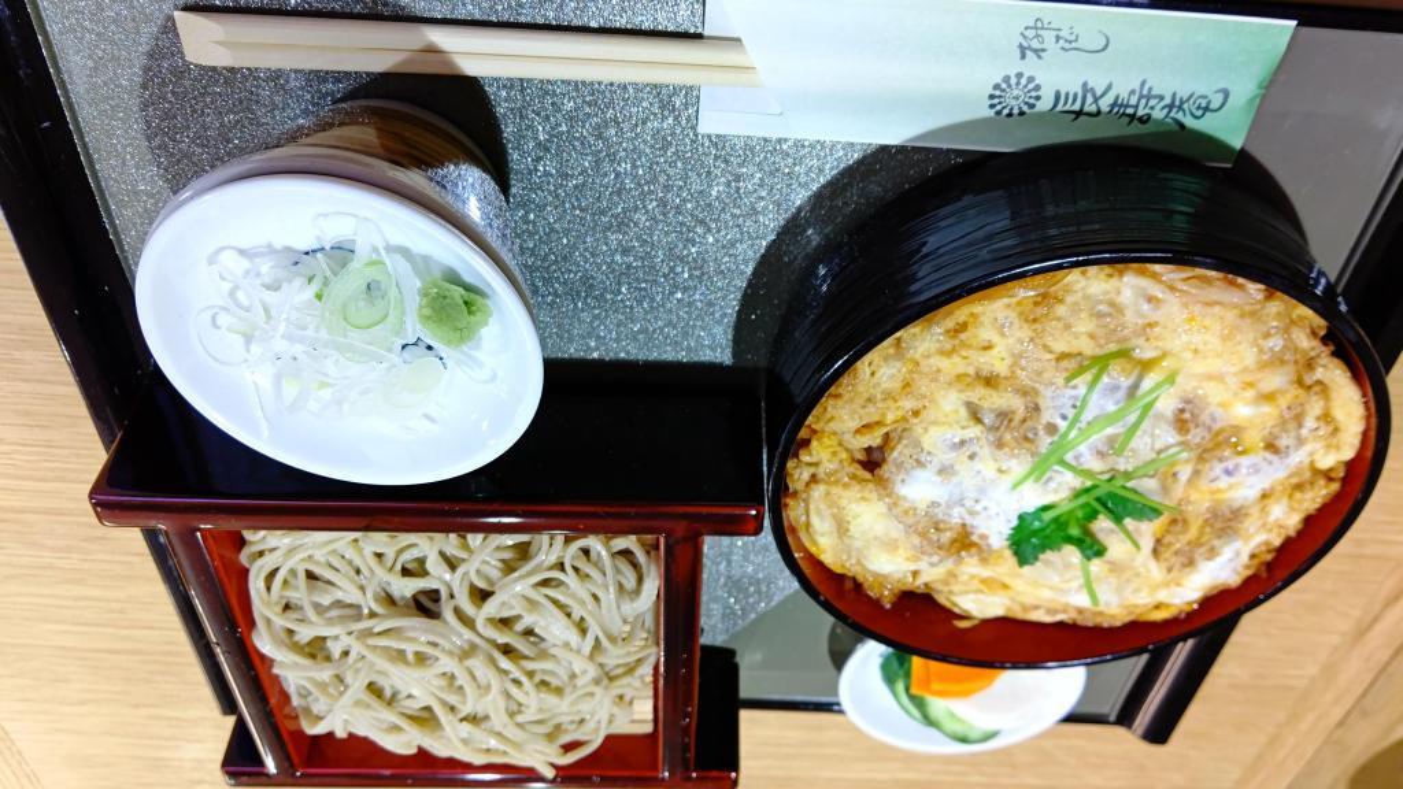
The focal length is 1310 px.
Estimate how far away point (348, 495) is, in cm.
36.5
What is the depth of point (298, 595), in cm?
41.1
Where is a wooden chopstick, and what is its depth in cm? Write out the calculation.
Location: (458, 49)
Edges: (180, 33), (752, 66)
Size in pixels = sqrt((752 - 180)**2 + (66 - 33)**2) = 573 px
Physical size ~ 15.4 cm
Distance = focal length * physical size / size in pixels = 1310 * 15.4 / 573 = 35.2 cm
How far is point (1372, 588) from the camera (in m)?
0.484
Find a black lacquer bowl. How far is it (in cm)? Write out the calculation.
Location: (1029, 244)
Edges: (772, 459), (1306, 248)
Size in pixels = sqrt((1306 - 772)**2 + (459 - 248)**2) = 574 px
Physical size ~ 15.6 cm
Distance = focal length * physical size / size in pixels = 1310 * 15.6 / 574 = 35.6 cm
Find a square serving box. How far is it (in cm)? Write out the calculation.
Location: (502, 497)
Edges: (103, 519), (759, 525)
Size in pixels = sqrt((759 - 103)**2 + (525 - 519)**2) = 656 px
Physical size ~ 19.6 cm
Distance = focal length * physical size / size in pixels = 1310 * 19.6 / 656 = 39.1 cm
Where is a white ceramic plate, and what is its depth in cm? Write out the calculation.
Location: (302, 432)
Edges: (148, 243), (529, 423)
Size in pixels = sqrt((529 - 148)**2 + (423 - 243)**2) = 421 px
Physical size ~ 10.8 cm
Distance = focal length * physical size / size in pixels = 1310 * 10.8 / 421 = 33.6 cm
